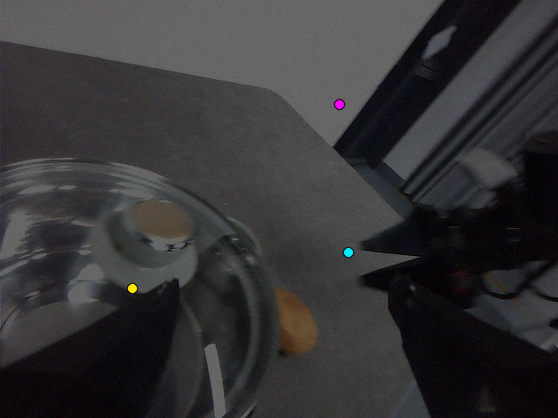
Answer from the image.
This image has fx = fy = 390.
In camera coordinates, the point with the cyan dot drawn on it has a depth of 76 cm.
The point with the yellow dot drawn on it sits 24 cm from the camera.
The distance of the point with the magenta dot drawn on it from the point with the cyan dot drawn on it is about 97 cm.
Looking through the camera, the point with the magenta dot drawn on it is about 158 cm away.
